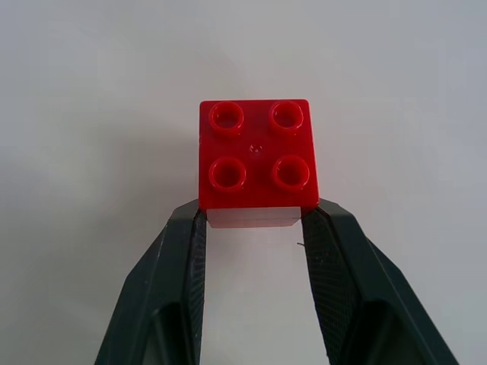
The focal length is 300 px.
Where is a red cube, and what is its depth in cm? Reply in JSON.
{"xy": [257, 163], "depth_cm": 8.4}
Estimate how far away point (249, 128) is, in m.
0.088
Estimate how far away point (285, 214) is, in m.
0.092
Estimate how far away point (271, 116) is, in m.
0.087
